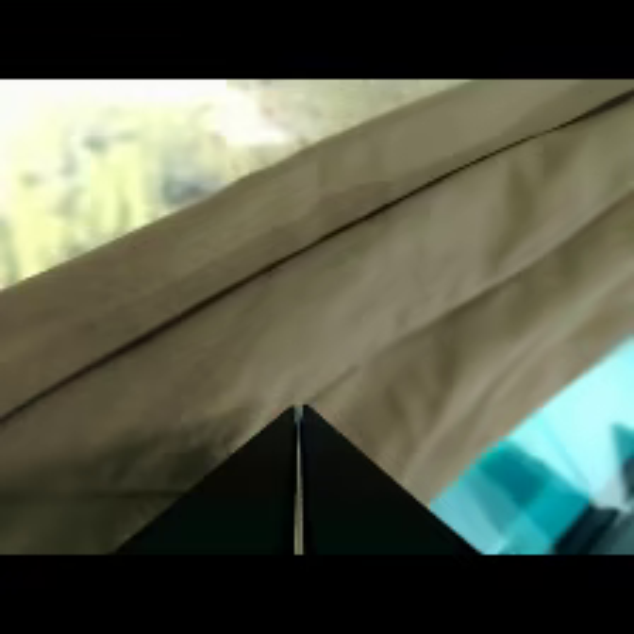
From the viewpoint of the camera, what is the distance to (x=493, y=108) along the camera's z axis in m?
0.292

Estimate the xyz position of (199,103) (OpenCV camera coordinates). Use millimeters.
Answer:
(-30, -69, 209)

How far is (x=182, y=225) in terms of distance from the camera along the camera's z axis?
0.705 ft

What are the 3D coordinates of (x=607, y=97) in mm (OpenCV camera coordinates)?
(157, -116, 343)

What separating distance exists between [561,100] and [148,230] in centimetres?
21.9

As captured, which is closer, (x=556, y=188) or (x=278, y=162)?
(x=278, y=162)

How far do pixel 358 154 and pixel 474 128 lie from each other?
6.6 centimetres

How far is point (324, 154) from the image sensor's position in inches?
9.56

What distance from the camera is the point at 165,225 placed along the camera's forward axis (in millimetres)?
211

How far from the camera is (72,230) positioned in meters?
0.195

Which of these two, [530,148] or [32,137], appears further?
[530,148]

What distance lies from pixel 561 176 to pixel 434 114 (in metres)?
0.094

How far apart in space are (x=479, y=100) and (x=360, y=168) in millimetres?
71

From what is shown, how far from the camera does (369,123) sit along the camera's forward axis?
0.252m

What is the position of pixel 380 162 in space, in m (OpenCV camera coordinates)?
(0.033, -0.063, 0.261)

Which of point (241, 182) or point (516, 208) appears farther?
point (516, 208)

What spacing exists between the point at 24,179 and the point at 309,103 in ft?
0.331

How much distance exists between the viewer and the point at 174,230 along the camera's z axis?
213 mm

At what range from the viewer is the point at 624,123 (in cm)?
35.1

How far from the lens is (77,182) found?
193 millimetres

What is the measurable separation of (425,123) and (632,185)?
0.524 feet
